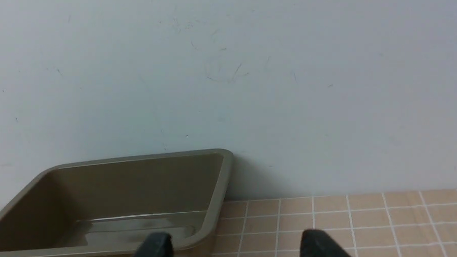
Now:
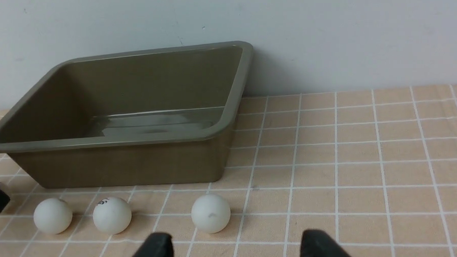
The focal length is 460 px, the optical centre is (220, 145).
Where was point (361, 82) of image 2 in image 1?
[336, 188]
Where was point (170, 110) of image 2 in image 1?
[153, 214]
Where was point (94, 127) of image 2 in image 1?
[77, 232]
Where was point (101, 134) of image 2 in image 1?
[84, 240]
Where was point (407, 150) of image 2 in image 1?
out of view
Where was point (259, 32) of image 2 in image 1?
[238, 141]
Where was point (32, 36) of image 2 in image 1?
[22, 143]
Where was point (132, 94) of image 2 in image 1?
[116, 199]
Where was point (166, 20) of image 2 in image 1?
[152, 130]
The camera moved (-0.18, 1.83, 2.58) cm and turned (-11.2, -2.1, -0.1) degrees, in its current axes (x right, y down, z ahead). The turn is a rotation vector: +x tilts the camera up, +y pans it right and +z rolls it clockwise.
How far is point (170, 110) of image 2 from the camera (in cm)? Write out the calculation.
Same point in image 1: (153, 214)
Lens distortion: small
With the camera's turn undone = (153, 214) rotated by (11.2, 2.1, 0.1) degrees = (171, 123)
Disparity in y = 123 - 110 = 13 px
Pixels from centre = 123 - 145 = -22 px
Depth = (focal length * move down - pixels from centre * move ahead) / disparity = (460 * 1.83 - (-22) * 2.58) / 13 = (841.8 - (-56.76)) / 13 = 898.56 / 13 = 69.1 cm
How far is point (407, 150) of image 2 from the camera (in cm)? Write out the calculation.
Same point in image 1: out of view, so can't triangulate
Depth by eye ~ 51.6 cm
